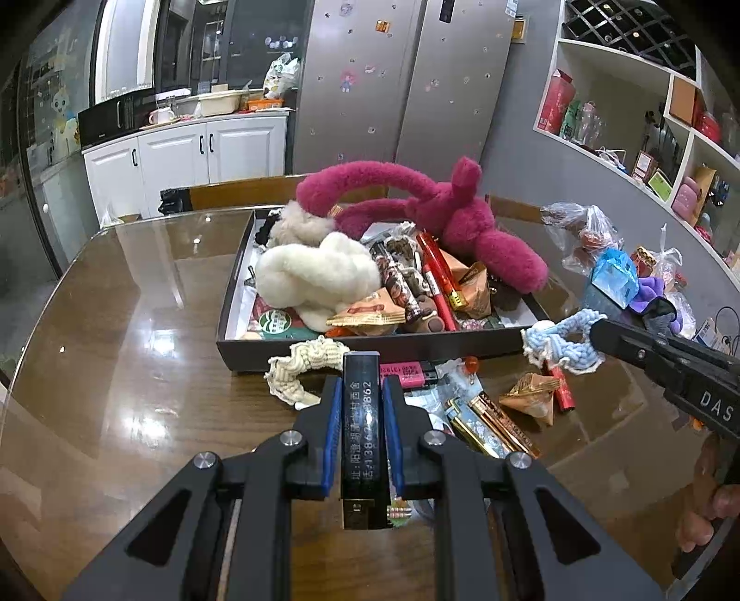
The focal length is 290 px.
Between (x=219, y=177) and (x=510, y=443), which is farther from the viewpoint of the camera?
(x=219, y=177)

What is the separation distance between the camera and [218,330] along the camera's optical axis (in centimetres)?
18.7

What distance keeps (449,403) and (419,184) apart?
0.208 m

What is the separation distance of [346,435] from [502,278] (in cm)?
23.2

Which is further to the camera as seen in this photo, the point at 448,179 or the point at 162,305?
the point at 448,179

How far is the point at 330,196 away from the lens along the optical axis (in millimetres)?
253

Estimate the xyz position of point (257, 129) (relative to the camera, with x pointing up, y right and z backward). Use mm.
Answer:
(966, -561, -1226)

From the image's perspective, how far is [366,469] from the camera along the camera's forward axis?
0.099 metres

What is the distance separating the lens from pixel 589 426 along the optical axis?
8.36 inches

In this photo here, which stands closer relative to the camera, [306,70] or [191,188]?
[191,188]

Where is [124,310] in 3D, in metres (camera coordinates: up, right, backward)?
(-0.001, -0.264, -0.233)

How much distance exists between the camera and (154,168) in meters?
1.150

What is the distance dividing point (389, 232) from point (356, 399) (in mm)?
276

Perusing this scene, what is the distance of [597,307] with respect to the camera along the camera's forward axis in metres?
0.380

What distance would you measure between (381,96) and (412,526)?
1286 millimetres

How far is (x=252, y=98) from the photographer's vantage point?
4.046 ft

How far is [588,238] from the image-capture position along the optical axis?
1.814 feet

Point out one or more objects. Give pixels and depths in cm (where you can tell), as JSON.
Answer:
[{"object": "cream scrunchie", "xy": [301, 370], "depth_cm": 17.8}, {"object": "table", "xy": [116, 347]}, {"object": "pink plush toy", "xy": [463, 227], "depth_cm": 26.3}, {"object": "cream plush", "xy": [319, 273], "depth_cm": 20.4}, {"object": "black lighter", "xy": [361, 430], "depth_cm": 10.7}, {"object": "dark tray", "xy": [370, 345]}]
